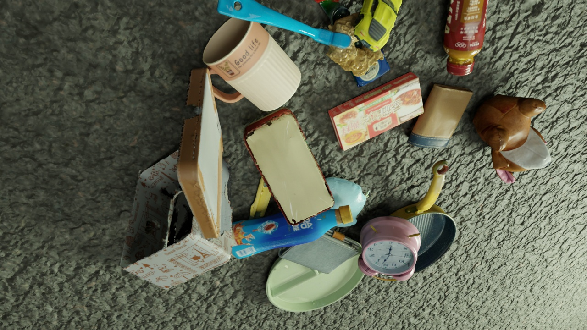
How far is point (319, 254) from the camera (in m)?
0.791
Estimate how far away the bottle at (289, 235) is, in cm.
72.6
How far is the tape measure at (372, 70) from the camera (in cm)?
63.7
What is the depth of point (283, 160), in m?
0.604
